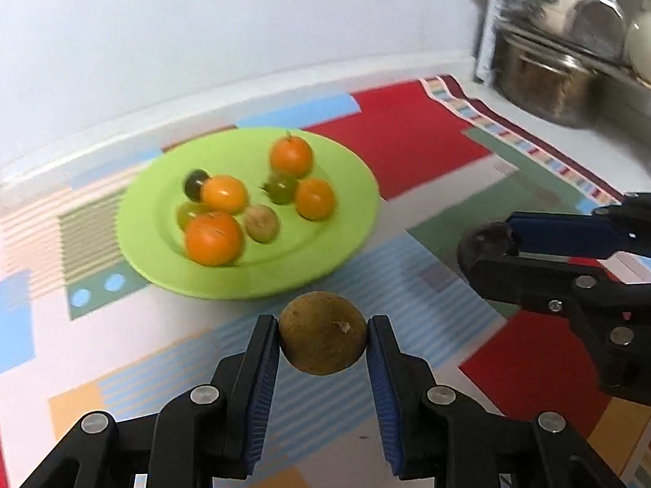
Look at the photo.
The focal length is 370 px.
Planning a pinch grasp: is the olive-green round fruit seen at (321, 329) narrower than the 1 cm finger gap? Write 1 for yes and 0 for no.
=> 0
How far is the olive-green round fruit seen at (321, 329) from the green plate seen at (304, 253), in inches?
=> 5.9
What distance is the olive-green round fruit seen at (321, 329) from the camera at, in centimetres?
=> 10.7
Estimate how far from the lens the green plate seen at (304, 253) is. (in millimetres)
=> 254
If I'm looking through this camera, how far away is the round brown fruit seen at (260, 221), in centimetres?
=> 26.0
